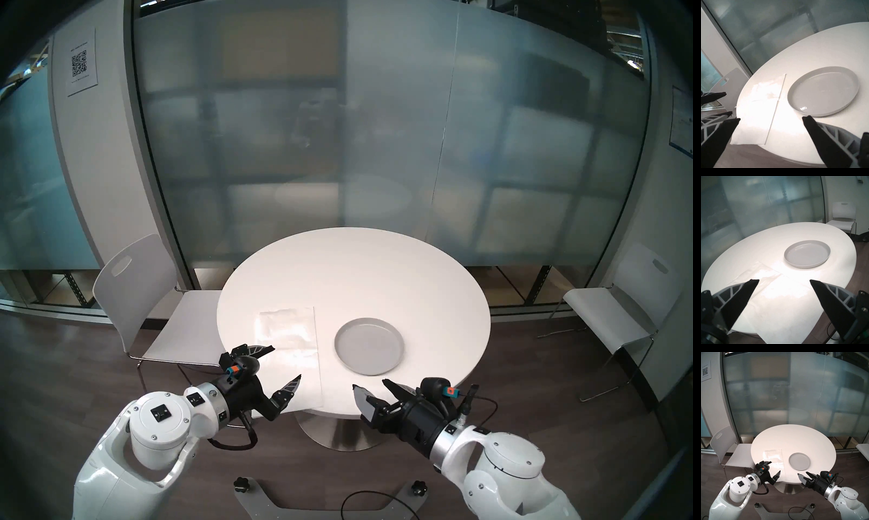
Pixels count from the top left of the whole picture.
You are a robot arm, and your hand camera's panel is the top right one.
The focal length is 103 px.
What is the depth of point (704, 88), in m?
2.40
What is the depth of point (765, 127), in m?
0.28
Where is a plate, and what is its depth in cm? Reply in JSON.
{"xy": [824, 91], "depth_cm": 26.6}
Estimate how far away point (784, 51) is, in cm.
78.8
